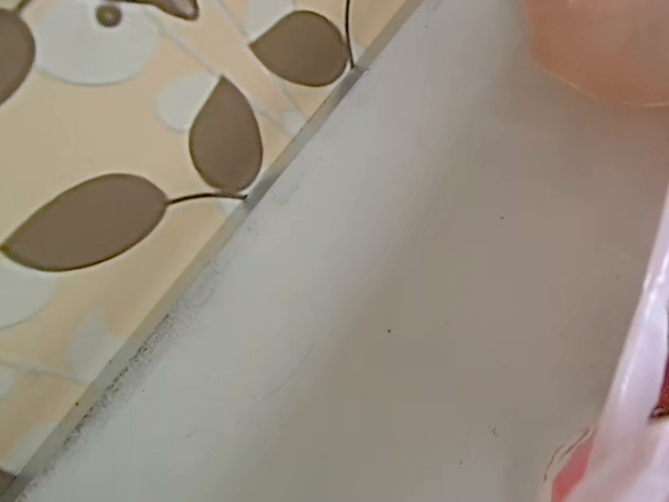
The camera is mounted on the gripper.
How far back from the lens is the spot at (178, 456)? Round it.
Answer:
0.57 metres
Depth estimate for the spot at (641, 7), please. Round it.
Answer:
0.52 metres
For this image, determine the depth of the spot at (499, 153). Round it.
Answer:
0.54 metres
The spot at (178, 456) from the spot at (251, 115), distance? Round it.
Answer:
0.28 metres
Give me the depth of the spot at (251, 115). Round it.
Answer:
0.66 metres
What distance is the spot at (53, 487) from the camera at? Round it.
Answer:
0.62 metres
Determine whether the spot at (374, 227) is positioned at a distance of less than 0.42 metres from the camera. Return a boolean.
Answer:
false
Quick one: depth of the spot at (177, 499)? Round it.
Answer:
0.55 metres
